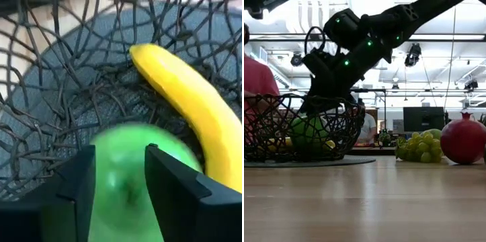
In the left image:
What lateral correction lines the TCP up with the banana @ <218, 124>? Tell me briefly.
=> Best guess: 7.1cm to the right.
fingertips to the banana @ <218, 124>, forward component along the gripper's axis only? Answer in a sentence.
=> I'd say 4.9cm.
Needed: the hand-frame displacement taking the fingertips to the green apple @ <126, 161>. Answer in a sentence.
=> Move 0.1cm to the right, 0.6cm down and 0.5cm forward.
